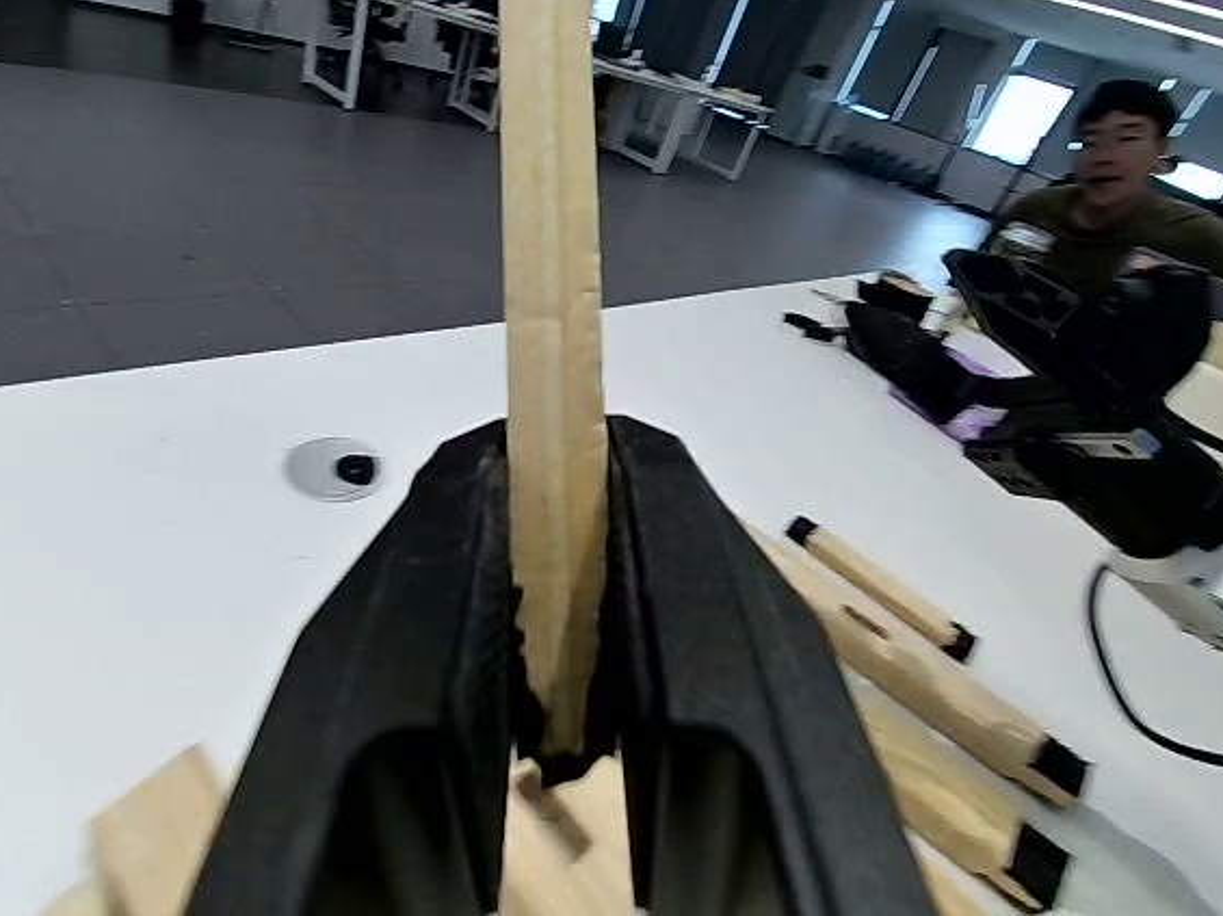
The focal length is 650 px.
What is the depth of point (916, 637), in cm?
40.8
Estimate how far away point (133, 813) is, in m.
0.209
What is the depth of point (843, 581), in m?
0.442
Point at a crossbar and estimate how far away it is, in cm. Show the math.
Pixel: (550, 310)
Edges: (505, 317), (600, 315)
Apparent size = √((600 − 505)² + (317 − 315)²) = 95 px
Actual size ≈ 1.1 cm
Depth = focal length × actual size / apparent size = 650 × 1.1 / 95 = 7.5 cm
